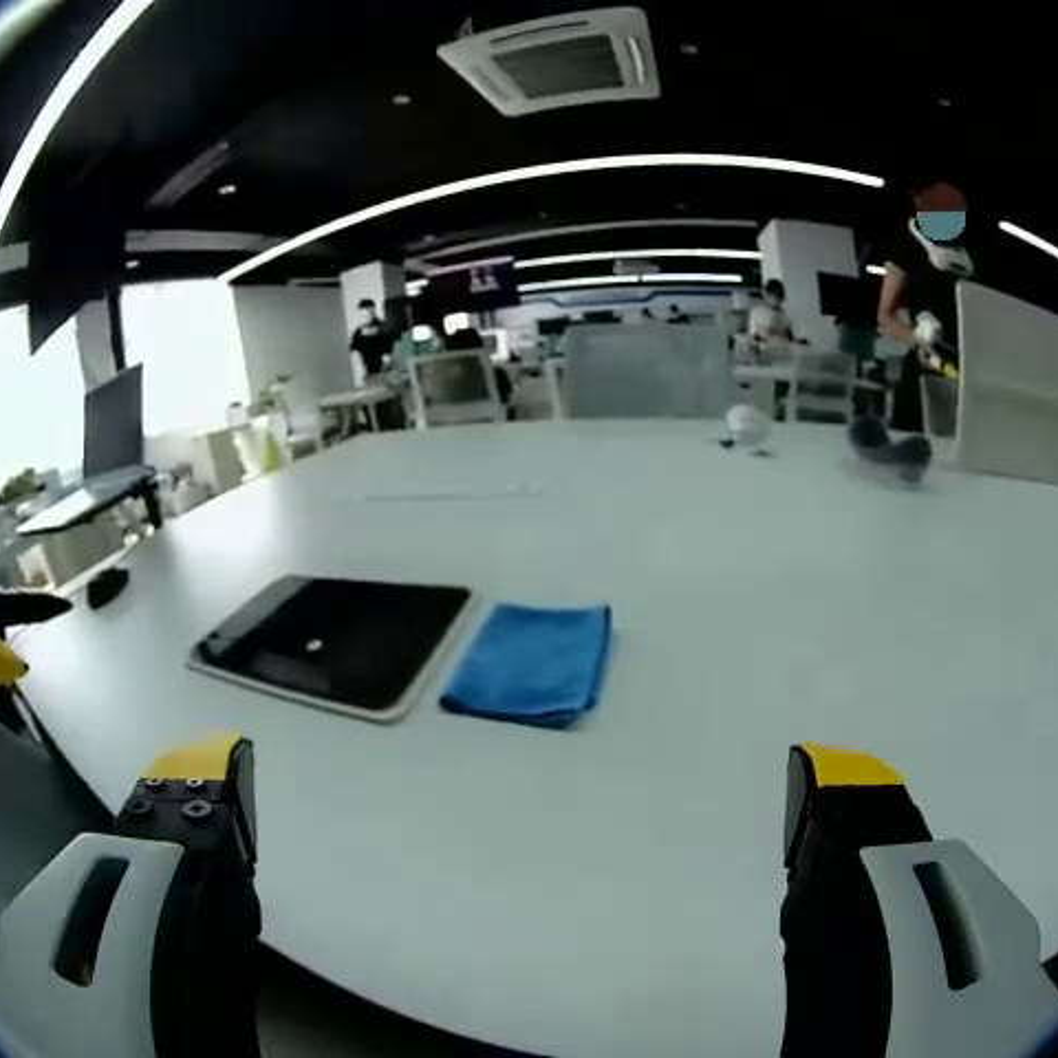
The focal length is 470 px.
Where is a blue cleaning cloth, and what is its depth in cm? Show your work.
Pixel: (532, 666)
Edges: (460, 664), (603, 667)
Apparent span = √((603 - 460)² + (667 - 664)²) = 143 px
Real span ≈ 9.4 cm
Distance from the camera = focal length × real span / apparent span = 470 × 9.4 / 143 = 30.9 cm
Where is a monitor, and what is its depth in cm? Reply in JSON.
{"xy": [115, 402], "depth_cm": 74.8}
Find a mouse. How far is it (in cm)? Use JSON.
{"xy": [106, 585], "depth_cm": 47.5}
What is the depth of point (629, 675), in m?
0.284
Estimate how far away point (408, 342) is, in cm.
390.6
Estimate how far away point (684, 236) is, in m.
4.920
